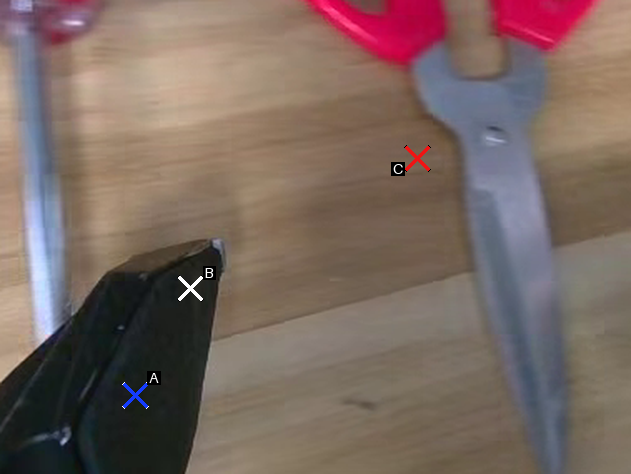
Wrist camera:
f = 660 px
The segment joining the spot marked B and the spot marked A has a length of 0.9 in.
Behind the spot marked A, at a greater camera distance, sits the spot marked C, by 2.0 in.
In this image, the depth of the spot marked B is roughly 3.7 in.
